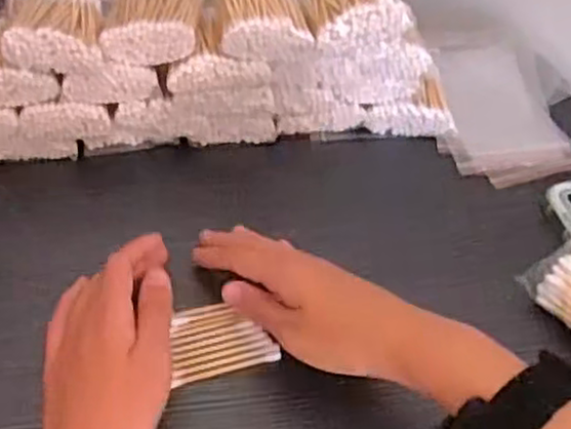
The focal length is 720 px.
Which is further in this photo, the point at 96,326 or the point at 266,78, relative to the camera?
the point at 266,78

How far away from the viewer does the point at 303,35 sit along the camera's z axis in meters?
0.47

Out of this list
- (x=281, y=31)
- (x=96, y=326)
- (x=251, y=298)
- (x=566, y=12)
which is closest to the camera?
(x=96, y=326)

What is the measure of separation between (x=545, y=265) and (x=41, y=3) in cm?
36.5

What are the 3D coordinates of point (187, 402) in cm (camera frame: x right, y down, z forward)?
(-5.5, 10.3, 40.0)

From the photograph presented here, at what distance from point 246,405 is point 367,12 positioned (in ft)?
0.84

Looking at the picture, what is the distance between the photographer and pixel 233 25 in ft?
1.48

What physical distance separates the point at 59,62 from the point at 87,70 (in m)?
0.02

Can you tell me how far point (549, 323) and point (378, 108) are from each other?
0.19 metres

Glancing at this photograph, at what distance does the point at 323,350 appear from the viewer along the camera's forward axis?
37.8 centimetres

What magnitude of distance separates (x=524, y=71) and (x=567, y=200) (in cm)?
15.4

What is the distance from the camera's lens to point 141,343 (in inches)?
14.50

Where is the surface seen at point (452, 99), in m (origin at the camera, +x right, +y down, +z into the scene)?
(0.137, -0.097, 0.622)

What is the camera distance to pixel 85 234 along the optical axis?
1.791ft

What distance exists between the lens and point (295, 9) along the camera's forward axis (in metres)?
0.48

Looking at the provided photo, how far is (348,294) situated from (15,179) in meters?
0.28

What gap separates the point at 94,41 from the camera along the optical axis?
0.46m

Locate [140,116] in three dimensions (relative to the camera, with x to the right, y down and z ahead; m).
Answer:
(-0.102, -0.069, 0.499)

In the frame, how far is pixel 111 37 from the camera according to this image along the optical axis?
456mm

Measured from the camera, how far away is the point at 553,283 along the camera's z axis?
0.46 m

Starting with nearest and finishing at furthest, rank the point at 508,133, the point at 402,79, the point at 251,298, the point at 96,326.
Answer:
the point at 96,326, the point at 251,298, the point at 402,79, the point at 508,133

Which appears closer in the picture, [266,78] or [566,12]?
[266,78]

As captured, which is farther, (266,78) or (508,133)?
(508,133)
